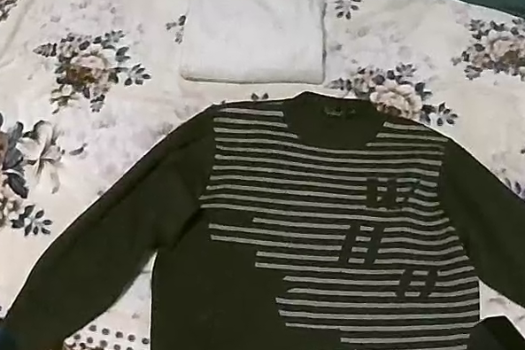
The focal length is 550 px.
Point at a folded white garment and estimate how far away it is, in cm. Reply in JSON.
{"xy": [255, 30], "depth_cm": 97.8}
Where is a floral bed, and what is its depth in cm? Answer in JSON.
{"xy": [25, 110], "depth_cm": 92.1}
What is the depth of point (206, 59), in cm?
96.2
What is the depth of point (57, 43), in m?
1.01
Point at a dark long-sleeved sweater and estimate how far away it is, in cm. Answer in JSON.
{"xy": [326, 269], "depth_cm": 77.1}
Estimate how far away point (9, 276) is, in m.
0.75
